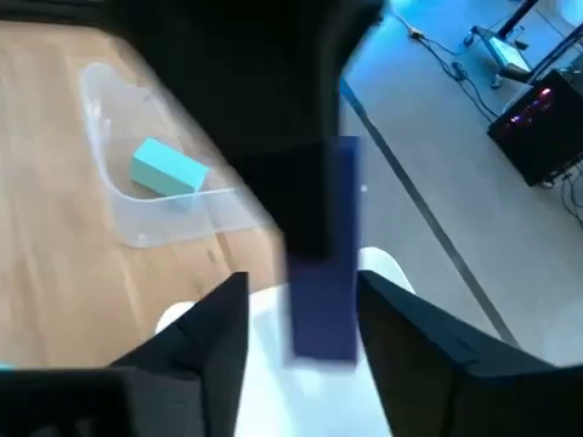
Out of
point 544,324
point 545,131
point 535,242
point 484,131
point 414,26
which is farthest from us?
point 414,26

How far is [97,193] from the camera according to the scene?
335 millimetres

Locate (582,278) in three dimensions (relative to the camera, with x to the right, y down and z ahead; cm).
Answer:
(155.0, 32.2, 217.4)

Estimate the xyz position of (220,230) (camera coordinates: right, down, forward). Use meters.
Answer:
(-0.067, 0.011, 0.364)

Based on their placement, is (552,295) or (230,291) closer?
(230,291)

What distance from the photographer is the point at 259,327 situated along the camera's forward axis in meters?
0.328

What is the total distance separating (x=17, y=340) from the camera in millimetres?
253

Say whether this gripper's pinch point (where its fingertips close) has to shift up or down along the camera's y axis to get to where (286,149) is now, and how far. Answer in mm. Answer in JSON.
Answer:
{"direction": "up", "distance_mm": 35}

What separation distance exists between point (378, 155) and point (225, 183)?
1745 millimetres

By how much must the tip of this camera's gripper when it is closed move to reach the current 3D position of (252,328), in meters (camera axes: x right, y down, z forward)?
(-0.038, 0.072, 0.216)

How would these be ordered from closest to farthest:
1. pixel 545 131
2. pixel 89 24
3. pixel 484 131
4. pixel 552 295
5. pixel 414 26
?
pixel 89 24 → pixel 552 295 → pixel 545 131 → pixel 484 131 → pixel 414 26

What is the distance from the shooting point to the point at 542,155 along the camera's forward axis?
8.039ft

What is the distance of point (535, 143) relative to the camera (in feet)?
8.099

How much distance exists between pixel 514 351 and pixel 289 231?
58mm

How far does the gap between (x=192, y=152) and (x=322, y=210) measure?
32.9 cm

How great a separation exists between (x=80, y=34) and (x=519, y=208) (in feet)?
7.981

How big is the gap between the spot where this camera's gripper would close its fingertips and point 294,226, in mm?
18

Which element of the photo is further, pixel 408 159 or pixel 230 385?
pixel 408 159

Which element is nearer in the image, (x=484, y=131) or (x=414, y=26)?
(x=484, y=131)

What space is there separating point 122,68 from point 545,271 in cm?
227.2

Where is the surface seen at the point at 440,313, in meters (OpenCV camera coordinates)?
(0.029, 0.019, 0.079)

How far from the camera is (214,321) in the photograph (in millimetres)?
74

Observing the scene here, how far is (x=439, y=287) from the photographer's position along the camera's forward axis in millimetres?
1699

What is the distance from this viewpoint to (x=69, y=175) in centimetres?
33.3

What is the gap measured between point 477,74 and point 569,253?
5.170 feet

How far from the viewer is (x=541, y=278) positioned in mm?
2025

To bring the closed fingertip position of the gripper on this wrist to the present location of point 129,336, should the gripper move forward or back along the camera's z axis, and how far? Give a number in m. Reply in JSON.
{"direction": "forward", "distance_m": 0.175}
